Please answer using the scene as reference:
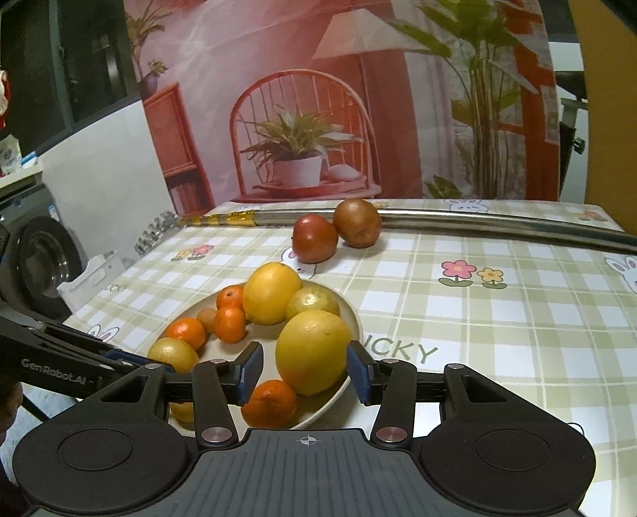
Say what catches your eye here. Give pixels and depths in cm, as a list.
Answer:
- big yellow fruit (315, 350): 18.7 cm
- tangerine (271, 403): 17.2 cm

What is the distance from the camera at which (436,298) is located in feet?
0.908

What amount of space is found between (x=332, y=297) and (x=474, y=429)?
0.207 metres

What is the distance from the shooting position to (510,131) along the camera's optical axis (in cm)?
51.7

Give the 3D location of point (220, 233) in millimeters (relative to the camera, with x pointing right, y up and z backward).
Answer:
(-165, 87, -565)

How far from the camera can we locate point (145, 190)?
128.5 centimetres

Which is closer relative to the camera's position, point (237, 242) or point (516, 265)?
point (516, 265)

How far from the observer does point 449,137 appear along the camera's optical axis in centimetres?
59.7

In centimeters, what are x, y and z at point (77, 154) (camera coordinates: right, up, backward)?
(-115.2, 62.4, -108.7)

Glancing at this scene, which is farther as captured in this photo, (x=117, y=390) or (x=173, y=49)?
(x=173, y=49)

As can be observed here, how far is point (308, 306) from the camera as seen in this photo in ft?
0.804

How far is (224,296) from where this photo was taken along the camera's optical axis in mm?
295

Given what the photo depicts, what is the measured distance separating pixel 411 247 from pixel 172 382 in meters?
0.347

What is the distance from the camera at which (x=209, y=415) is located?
64 millimetres

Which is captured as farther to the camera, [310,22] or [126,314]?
[310,22]

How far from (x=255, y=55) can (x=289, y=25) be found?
0.417 feet

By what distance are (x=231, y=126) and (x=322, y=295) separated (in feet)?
2.377

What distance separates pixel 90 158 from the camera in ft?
3.687
